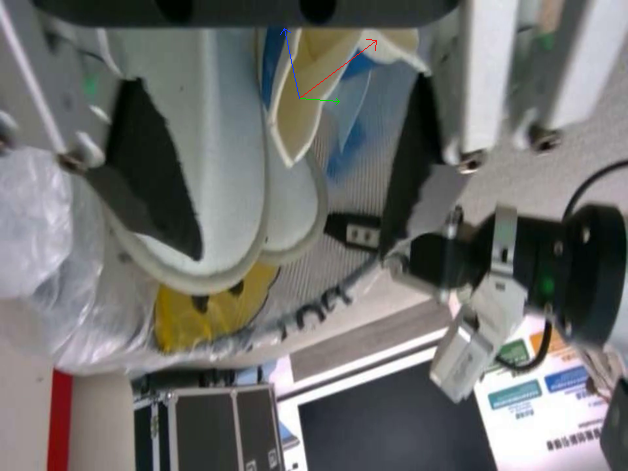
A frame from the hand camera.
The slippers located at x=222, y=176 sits 0.16 m from the camera.
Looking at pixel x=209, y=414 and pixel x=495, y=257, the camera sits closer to pixel x=495, y=257.
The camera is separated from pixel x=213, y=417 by 2.19 m.
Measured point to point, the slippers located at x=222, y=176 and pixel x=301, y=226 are 0.06 m apart.
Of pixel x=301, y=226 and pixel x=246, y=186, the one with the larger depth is pixel x=301, y=226.
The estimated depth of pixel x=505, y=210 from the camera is 0.17 m.
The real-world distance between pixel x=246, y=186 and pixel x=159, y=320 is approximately 0.09 m.
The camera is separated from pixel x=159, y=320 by 0.19 m.
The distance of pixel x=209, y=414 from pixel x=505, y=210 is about 2.33 m.
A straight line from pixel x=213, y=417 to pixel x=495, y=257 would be 2.36 m long.
